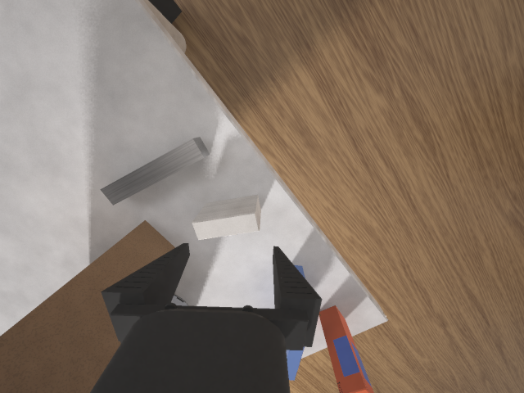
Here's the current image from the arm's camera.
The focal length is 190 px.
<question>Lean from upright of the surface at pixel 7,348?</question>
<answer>0 degrees</answer>
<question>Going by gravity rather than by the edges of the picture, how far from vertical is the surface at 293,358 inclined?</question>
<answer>90 degrees</answer>
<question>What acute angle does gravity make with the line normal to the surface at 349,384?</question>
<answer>90 degrees</answer>
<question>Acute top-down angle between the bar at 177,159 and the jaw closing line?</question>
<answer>29 degrees</answer>
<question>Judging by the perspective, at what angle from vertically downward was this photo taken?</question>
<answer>21 degrees</answer>
